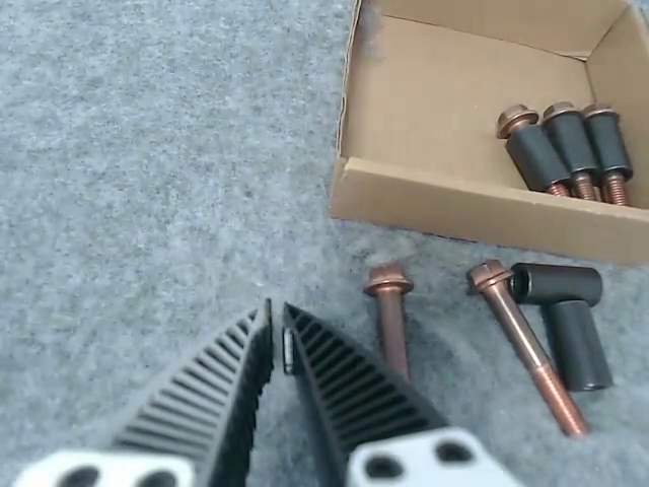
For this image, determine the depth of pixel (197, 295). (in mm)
184 millimeters

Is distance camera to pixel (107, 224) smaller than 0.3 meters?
yes

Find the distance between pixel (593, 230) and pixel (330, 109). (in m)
0.136 meters

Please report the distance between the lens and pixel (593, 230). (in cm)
19.0 centimeters

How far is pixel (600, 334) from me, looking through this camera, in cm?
19.8 centimeters

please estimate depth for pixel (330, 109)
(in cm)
24.1 centimeters

